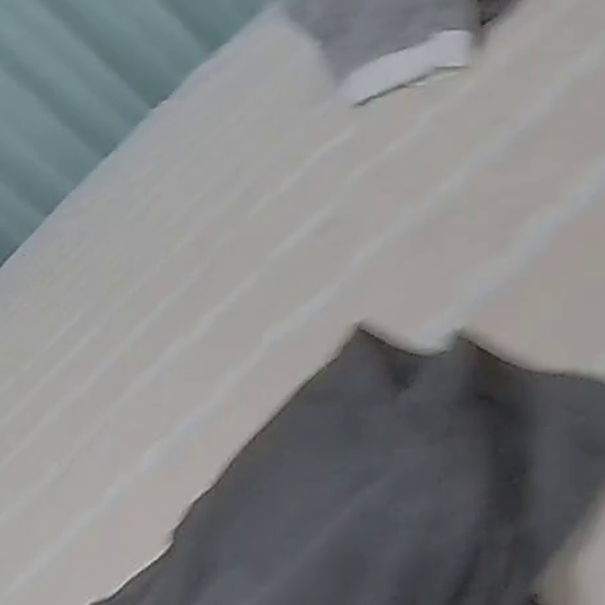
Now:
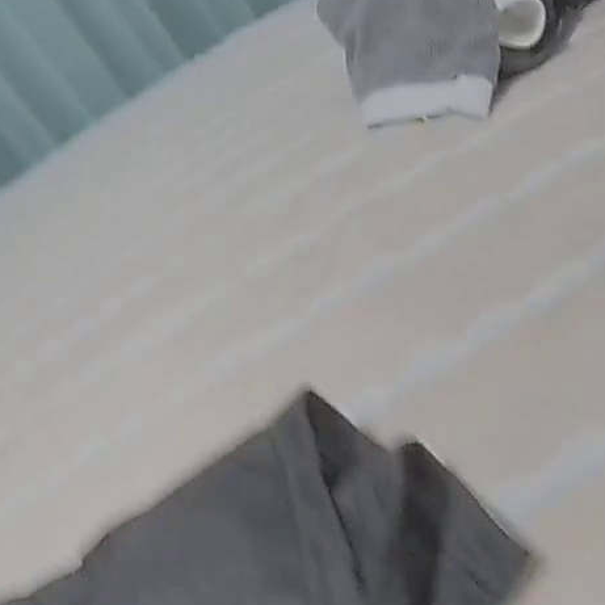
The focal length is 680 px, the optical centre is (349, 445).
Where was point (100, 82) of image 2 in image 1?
[73, 149]
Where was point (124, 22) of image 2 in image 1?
[85, 88]
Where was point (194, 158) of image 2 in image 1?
[189, 182]
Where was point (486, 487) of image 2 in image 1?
[586, 363]
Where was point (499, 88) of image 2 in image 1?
[477, 36]
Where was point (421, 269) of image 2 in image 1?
[450, 205]
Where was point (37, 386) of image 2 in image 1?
[83, 419]
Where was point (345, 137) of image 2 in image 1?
[336, 120]
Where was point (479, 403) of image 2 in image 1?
[545, 300]
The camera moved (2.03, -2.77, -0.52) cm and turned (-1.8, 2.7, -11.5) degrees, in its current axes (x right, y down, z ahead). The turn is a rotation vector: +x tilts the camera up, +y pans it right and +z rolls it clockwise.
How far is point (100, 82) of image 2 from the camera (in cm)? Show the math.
In image 1: (73, 149)
Lens distortion: too large to triangulate
Depth ≈ 145.5 cm
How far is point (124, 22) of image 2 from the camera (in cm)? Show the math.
In image 1: (85, 88)
Lens distortion: too large to triangulate
Depth ≈ 137.7 cm
